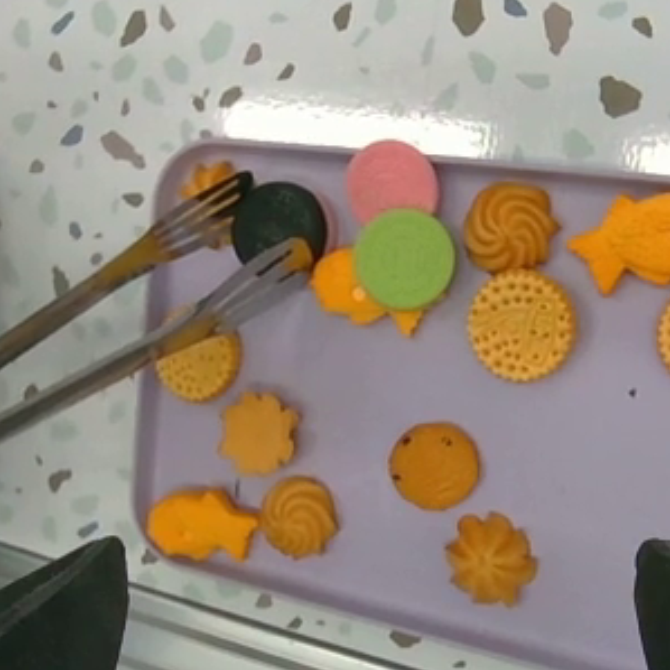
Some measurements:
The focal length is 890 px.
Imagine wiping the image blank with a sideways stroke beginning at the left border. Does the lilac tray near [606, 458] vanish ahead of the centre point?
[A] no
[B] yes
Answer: [A] no
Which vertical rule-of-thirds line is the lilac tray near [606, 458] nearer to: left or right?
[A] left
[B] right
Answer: [B] right
